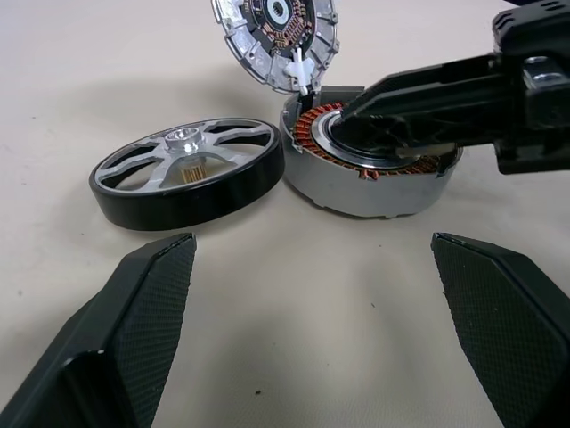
* **pixel (x=326, y=209) depth:** 172 millimeters
* **distance from camera to pixel (x=446, y=135):** 140 millimeters
* **distance between the spoked rotor at (x=188, y=174) and pixel (x=60, y=282):** 64 millimeters
* **camera-nearest of pixel (x=530, y=382) and the spoked rotor at (x=188, y=174):** pixel (x=530, y=382)
* **pixel (x=251, y=230) distance to camera:** 157 millimeters
* **depth of pixel (x=177, y=255):** 88 millimeters
